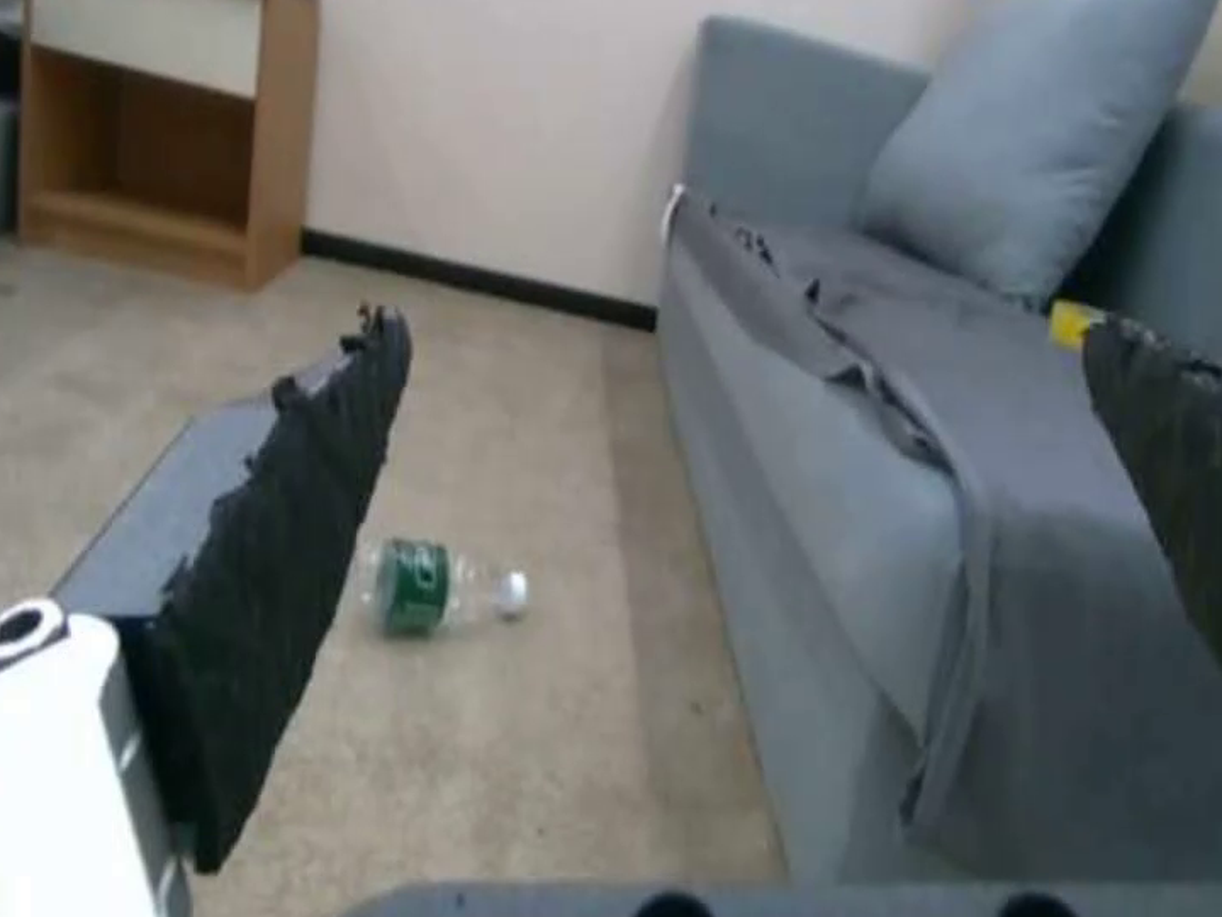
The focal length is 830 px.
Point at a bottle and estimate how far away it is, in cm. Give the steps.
Position in the image: (425, 590)
Edge pixels: (367, 586), (526, 586)
Size in the image = 526 - 367 = 159 px
Real size ≈ 15.8 cm
Depth = focal length · real size / size in the image = 830 · 15.8 / 159 = 82.5 cm
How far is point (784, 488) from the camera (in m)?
0.723
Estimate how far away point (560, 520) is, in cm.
109.1
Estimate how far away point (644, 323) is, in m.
1.989
